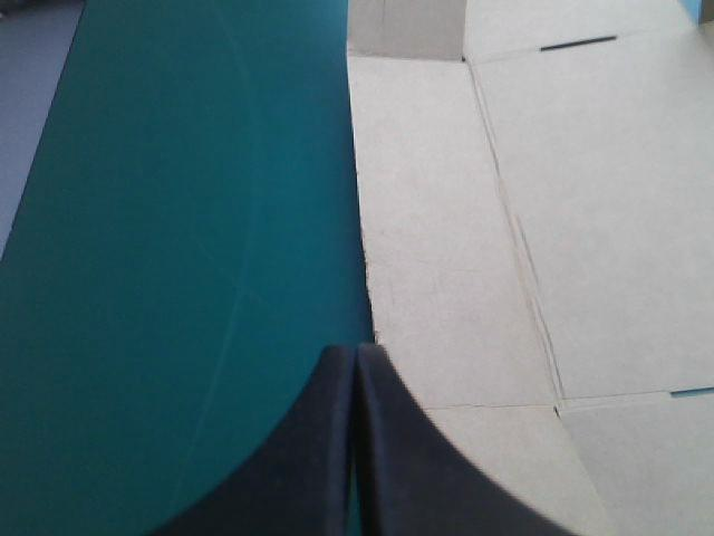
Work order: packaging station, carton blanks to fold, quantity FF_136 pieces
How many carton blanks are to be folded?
FF_136 pieces
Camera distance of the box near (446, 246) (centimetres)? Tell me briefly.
About 37 cm from the camera.
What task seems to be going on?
The robot seems to be folding or handling a creased sheet of pale cardboard.
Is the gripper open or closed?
It looks closed.
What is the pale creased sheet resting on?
The pale creased sheet is on a teal surface.
